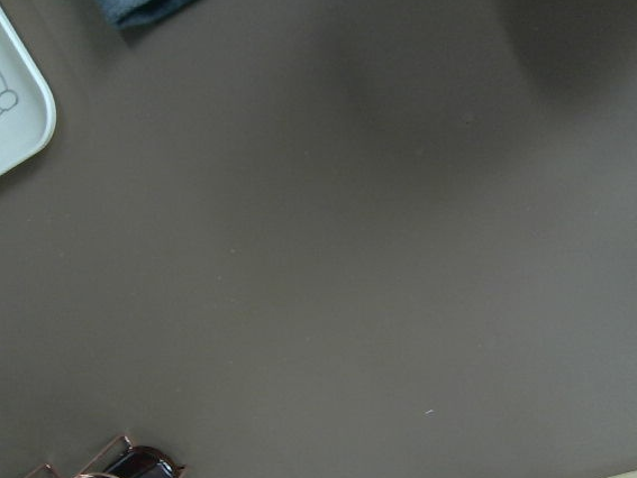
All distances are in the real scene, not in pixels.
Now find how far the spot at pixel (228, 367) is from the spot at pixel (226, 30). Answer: Looks like 9.4 in.
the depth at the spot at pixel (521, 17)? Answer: Its depth is about 11.7 in.
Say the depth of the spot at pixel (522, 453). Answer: About 14.6 in from the camera.
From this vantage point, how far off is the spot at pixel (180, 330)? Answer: Approximately 15.6 in.
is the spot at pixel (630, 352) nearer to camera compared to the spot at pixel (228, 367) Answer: Yes.
